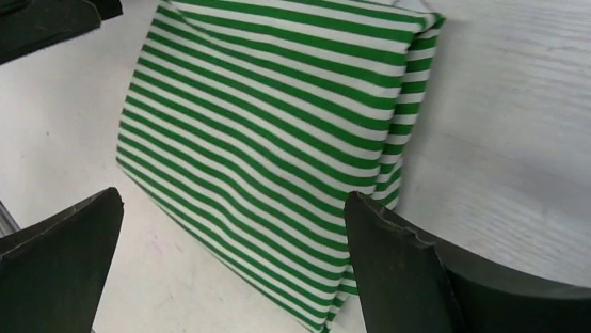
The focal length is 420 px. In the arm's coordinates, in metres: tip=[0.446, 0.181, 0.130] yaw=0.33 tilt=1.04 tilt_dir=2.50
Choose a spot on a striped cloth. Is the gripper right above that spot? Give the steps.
Striped cloth: at (274, 99)
Going straight down, the gripper lands at: (348, 177)
Gap right in the picture ≈ -0.045 m
Gap up in the picture ≈ 0.038 m
Picture right, in the arm's axes = (cos(yaw), sin(yaw)) = (cos(0.33), sin(0.33)) = (0.946, 0.324)
Picture up, in the arm's axes = (-sin(yaw), cos(yaw)) = (-0.324, 0.946)
Move = gap right * picture right + gap up * picture up = -0.045 * (0.946, 0.324) + 0.038 * (-0.324, 0.946) = (-0.055, 0.021) m
Target = tip + move = (0.446, 0.181) + (-0.055, 0.021) = (0.391, 0.202) m
Length of the move = sqrt((-0.055)^2 + 0.021^2) = 0.059 m
Lined up (within 0.02 m)? 0.059 >= 0.02, so no
